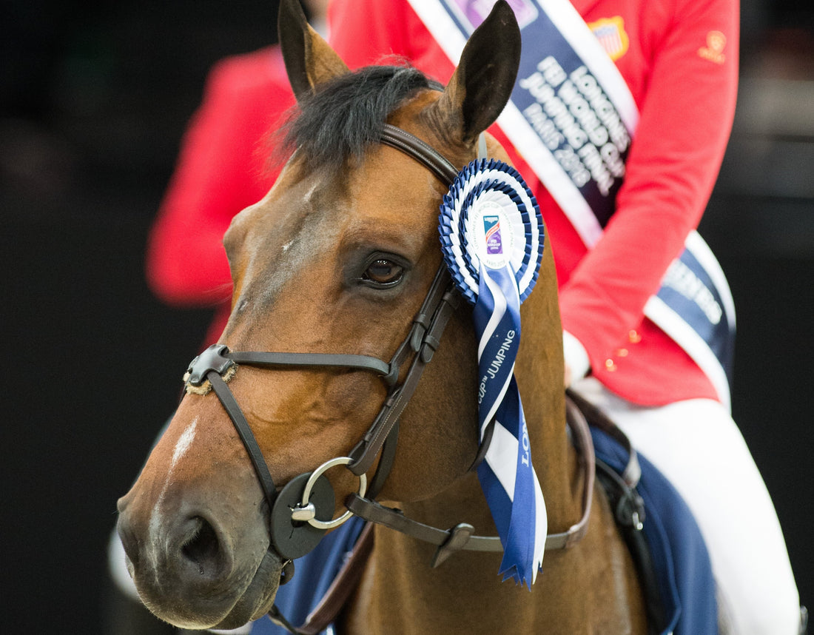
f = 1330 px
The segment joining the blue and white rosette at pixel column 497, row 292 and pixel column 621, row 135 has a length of 0.6 metres.
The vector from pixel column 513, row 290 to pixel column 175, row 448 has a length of 0.4 metres.
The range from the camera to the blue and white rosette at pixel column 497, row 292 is 1.3 metres.
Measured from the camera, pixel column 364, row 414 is 1.3 metres away.
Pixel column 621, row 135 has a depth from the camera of 1.8 metres.
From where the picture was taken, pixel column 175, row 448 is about 1.2 metres away.
